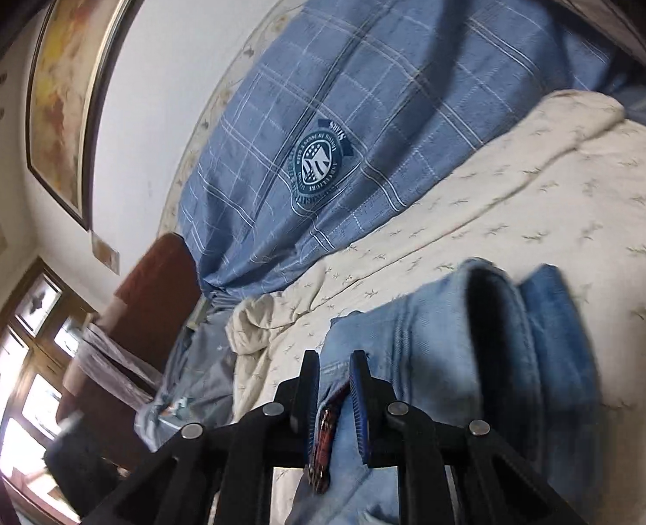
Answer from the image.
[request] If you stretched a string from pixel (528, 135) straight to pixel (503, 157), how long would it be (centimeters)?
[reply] about 4.7 centimeters
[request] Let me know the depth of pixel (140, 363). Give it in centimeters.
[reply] about 74.4 centimeters
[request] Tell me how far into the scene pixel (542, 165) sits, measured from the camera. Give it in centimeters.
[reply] about 19.3 centimeters
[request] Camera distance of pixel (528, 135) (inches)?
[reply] about 8.5 inches
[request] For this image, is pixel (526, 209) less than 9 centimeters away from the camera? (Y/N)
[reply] N
